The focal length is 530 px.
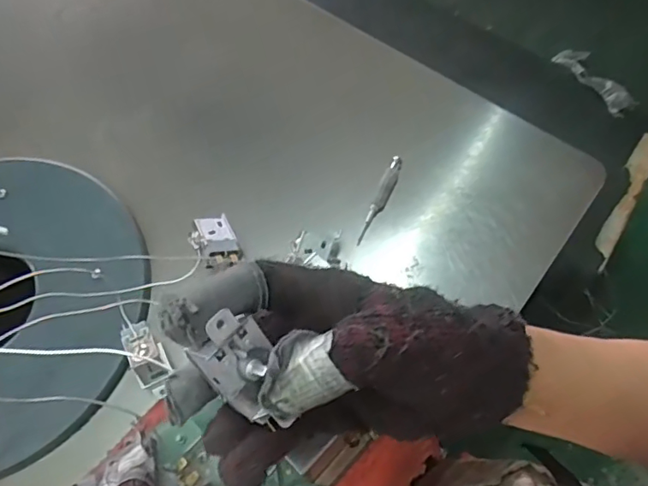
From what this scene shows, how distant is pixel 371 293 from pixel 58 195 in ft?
1.411

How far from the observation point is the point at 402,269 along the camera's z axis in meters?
0.509

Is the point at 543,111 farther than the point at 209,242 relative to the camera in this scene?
Yes

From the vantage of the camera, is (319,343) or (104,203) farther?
(104,203)

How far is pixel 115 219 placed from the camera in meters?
0.539

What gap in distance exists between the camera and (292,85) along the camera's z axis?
63.1cm

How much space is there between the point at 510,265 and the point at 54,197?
468 mm

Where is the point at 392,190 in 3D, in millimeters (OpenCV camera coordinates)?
(70, -54, 542)

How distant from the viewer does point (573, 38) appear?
36.84 inches

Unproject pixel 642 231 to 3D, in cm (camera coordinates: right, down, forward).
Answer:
(90.8, -3.3, 150.4)

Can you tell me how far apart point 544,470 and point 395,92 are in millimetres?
413

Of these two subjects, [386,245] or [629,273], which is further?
[629,273]

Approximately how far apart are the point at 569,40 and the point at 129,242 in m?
0.838

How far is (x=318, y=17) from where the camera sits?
0.619m

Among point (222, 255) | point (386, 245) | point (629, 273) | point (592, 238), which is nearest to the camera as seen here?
point (222, 255)

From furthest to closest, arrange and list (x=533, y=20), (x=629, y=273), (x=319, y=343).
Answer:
(x=629, y=273), (x=533, y=20), (x=319, y=343)

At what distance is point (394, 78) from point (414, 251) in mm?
216

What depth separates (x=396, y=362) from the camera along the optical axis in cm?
22.4

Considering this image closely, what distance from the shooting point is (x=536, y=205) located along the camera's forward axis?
53.7 cm

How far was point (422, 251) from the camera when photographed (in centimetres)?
51.9

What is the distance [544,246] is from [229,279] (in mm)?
371

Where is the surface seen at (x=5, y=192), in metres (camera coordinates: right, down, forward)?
(-0.331, -0.053, 0.549)

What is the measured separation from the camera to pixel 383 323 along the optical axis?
0.230 m
